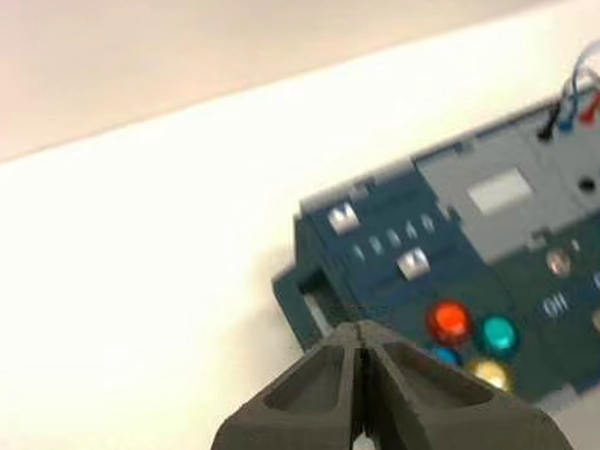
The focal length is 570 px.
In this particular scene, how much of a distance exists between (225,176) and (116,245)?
121mm

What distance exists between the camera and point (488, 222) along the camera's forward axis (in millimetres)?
431

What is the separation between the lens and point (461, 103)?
23.86 inches

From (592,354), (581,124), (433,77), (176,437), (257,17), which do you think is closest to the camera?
(592,354)

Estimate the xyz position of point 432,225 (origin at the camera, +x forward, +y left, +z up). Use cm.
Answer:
(42.9, -10.1, 0.0)

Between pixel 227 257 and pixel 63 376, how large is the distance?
16.6 cm

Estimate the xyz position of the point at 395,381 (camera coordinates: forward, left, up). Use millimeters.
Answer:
(98, -17, -28)

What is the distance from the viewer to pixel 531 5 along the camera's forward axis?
0.684 meters

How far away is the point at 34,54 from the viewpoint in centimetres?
48.5

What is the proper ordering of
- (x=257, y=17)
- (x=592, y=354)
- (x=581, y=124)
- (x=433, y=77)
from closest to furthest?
(x=592, y=354) < (x=581, y=124) < (x=257, y=17) < (x=433, y=77)

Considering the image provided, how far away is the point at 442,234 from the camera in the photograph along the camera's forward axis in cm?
42.5

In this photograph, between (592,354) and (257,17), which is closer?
(592,354)

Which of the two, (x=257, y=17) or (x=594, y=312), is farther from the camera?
(x=257, y=17)

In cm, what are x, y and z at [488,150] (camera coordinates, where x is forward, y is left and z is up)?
(46.6, -15.7, 6.2)

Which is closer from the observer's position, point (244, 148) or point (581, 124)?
point (581, 124)

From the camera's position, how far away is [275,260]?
511mm

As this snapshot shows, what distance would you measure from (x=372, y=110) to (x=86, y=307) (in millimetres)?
342

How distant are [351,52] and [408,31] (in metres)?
0.071

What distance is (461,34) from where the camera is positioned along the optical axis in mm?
661

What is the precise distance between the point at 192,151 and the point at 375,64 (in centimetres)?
22.7

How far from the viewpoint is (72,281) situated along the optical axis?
50.1 centimetres

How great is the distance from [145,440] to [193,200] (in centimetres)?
22.1

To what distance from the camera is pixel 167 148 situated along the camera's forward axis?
22.64 inches
